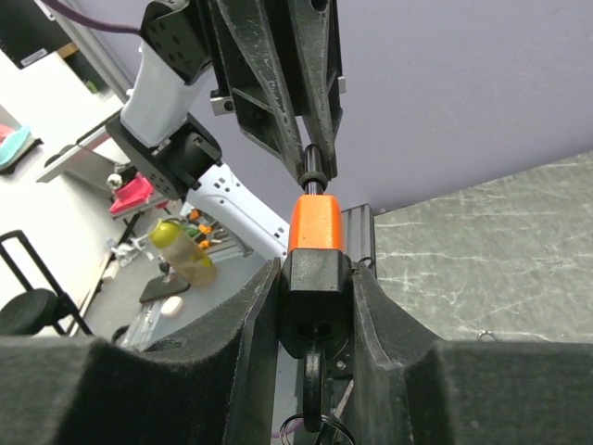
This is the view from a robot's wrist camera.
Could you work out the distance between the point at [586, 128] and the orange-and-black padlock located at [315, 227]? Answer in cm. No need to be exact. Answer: My estimate is 78 centimetres.
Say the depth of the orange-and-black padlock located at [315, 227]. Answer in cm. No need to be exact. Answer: Roughly 13 centimetres.
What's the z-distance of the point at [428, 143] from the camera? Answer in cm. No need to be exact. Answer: It's 75 centimetres away.
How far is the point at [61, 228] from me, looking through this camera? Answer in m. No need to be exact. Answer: Maybe 2.90 metres.
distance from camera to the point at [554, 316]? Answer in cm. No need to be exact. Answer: It's 50 centimetres away.
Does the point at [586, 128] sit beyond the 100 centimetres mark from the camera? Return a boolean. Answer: False
